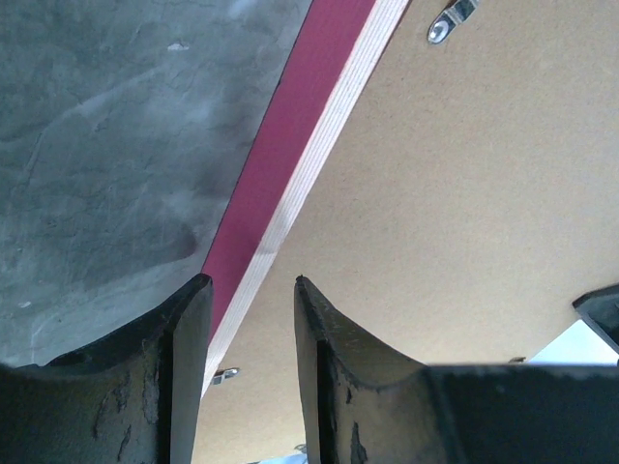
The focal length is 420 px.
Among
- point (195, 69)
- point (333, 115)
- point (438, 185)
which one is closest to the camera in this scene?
point (195, 69)

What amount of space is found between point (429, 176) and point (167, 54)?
0.378ft

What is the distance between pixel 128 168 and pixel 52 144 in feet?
0.071

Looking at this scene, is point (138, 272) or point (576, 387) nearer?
point (576, 387)

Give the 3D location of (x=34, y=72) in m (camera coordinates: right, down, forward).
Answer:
(-0.055, -0.032, 0.079)

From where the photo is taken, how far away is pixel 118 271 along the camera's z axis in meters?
0.131

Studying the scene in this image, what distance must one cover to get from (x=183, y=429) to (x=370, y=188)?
0.109 meters

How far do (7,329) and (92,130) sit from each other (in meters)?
0.067

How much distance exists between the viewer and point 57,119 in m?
0.087

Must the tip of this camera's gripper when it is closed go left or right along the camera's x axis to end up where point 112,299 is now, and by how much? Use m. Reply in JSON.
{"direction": "left", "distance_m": 0.047}

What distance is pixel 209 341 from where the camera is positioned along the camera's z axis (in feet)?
0.551

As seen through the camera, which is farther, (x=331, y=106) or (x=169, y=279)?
(x=169, y=279)

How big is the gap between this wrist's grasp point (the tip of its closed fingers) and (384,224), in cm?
6.6

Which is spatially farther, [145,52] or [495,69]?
[495,69]

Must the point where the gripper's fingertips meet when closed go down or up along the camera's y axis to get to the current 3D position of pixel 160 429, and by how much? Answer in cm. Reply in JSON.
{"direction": "down", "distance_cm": 2.0}

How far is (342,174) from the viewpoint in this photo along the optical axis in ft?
0.514

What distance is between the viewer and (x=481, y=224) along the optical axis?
8.29 inches

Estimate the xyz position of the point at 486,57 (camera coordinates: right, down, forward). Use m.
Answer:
(0.061, -0.061, 0.151)

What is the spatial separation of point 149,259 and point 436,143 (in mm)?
116

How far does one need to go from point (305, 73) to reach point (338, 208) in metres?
0.057

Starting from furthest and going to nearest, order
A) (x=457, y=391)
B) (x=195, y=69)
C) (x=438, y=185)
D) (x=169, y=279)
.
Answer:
(x=438, y=185) → (x=169, y=279) → (x=195, y=69) → (x=457, y=391)

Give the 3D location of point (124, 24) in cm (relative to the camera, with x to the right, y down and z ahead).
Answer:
(-4.0, -4.4, 8.6)

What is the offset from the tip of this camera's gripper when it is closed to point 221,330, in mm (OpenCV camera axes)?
(-15, 22, 20)

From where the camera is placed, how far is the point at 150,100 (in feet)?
0.332

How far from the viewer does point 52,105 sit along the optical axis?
85 mm

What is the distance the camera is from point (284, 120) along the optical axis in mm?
132

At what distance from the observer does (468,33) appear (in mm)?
140
